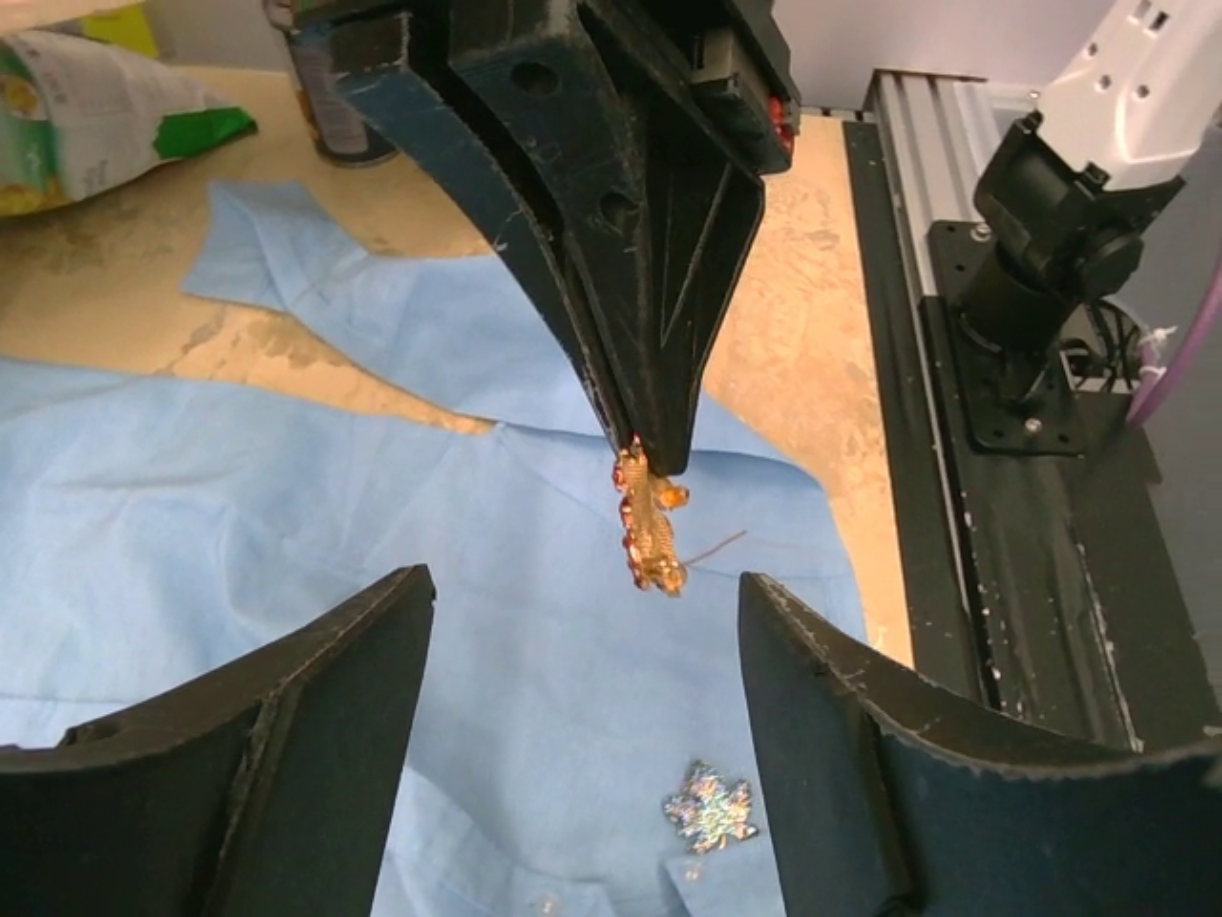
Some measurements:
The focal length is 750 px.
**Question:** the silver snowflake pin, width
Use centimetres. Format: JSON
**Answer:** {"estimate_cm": 4.1}

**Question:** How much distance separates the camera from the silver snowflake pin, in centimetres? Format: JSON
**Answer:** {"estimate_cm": 34.2}

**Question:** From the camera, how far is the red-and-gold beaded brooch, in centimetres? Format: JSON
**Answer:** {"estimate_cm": 18.3}

